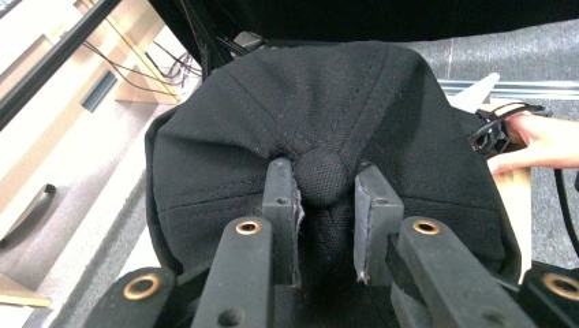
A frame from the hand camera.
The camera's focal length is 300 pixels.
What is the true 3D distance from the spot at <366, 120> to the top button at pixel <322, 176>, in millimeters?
~32 millimeters.

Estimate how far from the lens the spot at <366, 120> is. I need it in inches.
~4.4 inches.

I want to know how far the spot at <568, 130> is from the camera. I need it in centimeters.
~35.9 centimeters.

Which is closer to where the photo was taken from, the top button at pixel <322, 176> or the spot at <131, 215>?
The top button at pixel <322, 176>.

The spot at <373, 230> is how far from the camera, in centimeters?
~8.0 centimeters.

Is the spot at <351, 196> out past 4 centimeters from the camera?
Yes.

